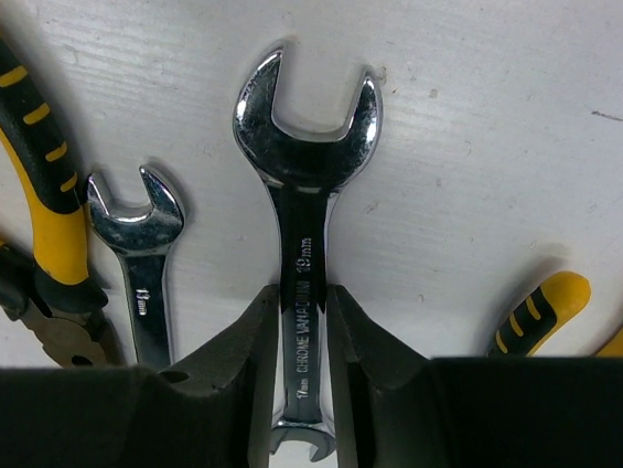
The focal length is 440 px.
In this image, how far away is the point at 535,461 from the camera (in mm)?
32

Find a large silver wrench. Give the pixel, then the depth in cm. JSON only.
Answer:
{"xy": [303, 148], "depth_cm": 11.4}

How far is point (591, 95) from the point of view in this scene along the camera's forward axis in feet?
0.364

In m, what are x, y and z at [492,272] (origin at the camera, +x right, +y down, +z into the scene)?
(0.060, 0.013, 0.145)

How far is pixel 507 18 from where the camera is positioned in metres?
0.100

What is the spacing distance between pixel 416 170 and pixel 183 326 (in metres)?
0.098

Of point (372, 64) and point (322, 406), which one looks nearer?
point (372, 64)

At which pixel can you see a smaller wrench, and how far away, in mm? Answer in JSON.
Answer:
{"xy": [138, 225], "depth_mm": 127}

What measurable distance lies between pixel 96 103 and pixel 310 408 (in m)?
0.139

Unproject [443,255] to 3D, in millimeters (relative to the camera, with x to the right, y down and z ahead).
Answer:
(43, 7, 140)

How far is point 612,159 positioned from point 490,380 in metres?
0.114

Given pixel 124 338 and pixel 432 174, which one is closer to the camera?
pixel 432 174

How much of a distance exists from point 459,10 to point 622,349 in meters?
0.134

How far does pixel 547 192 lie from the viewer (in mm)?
127

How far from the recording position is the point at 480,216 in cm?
13.2

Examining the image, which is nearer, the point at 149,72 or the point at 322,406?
the point at 149,72

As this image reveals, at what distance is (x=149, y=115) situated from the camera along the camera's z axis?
0.112 metres

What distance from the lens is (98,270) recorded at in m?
0.142

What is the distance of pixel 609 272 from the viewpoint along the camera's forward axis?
145 mm
